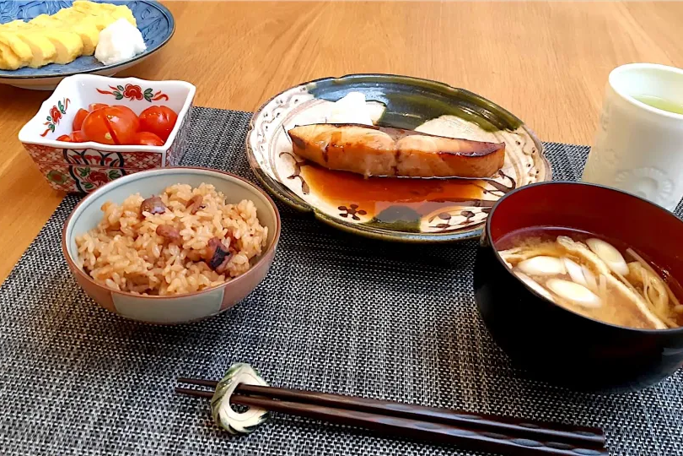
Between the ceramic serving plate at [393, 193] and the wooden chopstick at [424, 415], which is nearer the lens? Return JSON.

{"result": "wooden chopstick"}

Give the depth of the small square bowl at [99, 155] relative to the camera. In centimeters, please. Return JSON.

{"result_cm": 44.7}

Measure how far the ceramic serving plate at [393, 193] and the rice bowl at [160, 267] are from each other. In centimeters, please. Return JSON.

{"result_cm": 17.8}

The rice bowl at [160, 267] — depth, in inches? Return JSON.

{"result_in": 14.5}

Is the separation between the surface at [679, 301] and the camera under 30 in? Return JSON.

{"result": true}

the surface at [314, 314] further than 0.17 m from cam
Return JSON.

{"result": true}

